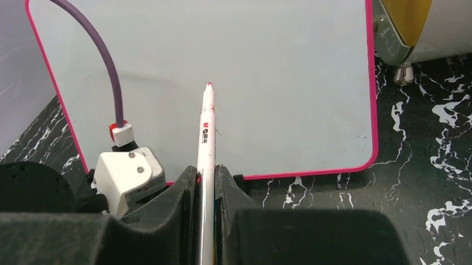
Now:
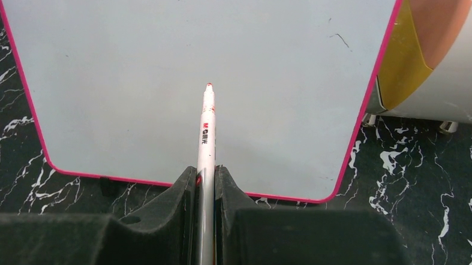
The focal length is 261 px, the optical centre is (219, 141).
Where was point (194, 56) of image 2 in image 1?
[187, 42]
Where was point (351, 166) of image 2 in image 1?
[397, 129]
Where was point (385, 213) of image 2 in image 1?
[458, 172]
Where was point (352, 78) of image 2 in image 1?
[346, 14]
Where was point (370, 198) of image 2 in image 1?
[432, 158]
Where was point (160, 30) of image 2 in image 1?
[154, 29]
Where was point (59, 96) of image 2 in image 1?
[90, 114]
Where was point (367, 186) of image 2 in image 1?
[424, 145]
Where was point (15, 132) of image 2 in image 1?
[70, 168]
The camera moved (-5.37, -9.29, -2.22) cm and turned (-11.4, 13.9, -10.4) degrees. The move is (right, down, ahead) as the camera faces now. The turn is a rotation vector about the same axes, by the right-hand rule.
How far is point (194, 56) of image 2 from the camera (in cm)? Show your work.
Match in image 1: (187, 42)
Lens distortion: small
Corrected for the turn = (187, 42) rotated by (11.4, -13.9, 10.4) degrees = (140, -43)
Parallax in y = -43 − 56 = -99 px
Pixels from centre = -43 − 141 = -184 px
Depth = (focal length × move down − pixels from centre × move ahead) / parallax = (261 × (-9.29) − (-184) × (-2.22)) / (-99) = (-2424.69 − 408.48) / (-99) = -2833.17 / (-99) = 28.6 cm
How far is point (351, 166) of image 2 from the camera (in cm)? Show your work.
Match in image 1: (397, 129)
Lens distortion: small
Corrected for the turn = (397, 129) rotated by (11.4, -13.9, 10.4) degrees = (322, 105)
Parallax in y = 105 − 166 = -61 px
Pixels from centre = 105 − 141 = -36 px
Depth = (focal length × move down − pixels from centre × move ahead) / parallax = (261 × (-9.29) − (-36) × (-2.22)) / (-61) = (-2424.69 − 79.92) / (-61) = -2504.61 / (-61) = 41.1 cm
